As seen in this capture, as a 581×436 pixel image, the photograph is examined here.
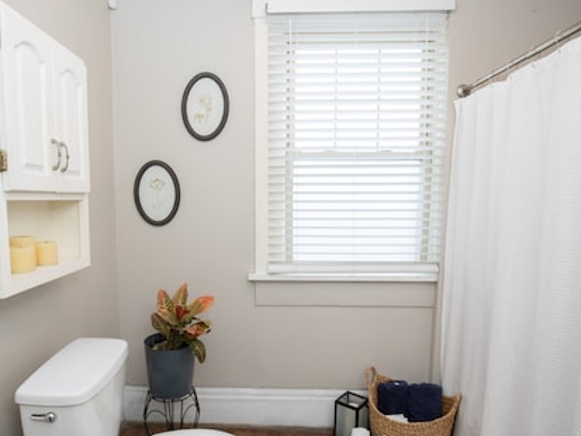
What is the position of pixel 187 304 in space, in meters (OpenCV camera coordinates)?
(-0.57, 0.48, 2.11)

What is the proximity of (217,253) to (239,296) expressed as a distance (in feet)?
0.87

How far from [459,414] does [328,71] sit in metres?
1.83

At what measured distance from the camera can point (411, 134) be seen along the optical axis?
2.17 m

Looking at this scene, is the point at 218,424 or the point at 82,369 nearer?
the point at 82,369

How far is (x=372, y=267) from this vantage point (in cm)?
218

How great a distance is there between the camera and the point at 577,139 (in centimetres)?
130

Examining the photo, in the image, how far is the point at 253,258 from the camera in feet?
7.07

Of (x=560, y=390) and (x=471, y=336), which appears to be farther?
(x=471, y=336)

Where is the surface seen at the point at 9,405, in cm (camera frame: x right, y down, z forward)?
(-94, 63, 120)

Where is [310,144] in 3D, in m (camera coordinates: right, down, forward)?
(0.10, -0.39, 2.15)

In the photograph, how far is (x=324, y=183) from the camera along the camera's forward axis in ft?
7.10

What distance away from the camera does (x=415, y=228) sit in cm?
220

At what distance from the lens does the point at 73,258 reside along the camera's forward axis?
1.40m

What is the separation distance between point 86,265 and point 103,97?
39.4 inches

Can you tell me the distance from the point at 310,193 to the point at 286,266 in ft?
1.38

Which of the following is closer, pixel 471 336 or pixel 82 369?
pixel 82 369

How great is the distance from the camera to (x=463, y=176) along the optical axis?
2017 millimetres

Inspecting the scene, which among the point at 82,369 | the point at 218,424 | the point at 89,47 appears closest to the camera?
the point at 82,369

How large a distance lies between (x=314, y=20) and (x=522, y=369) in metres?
1.86

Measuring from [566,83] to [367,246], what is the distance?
3.66ft

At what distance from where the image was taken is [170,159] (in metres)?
2.11

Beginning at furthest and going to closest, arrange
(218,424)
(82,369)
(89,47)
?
(218,424)
(89,47)
(82,369)
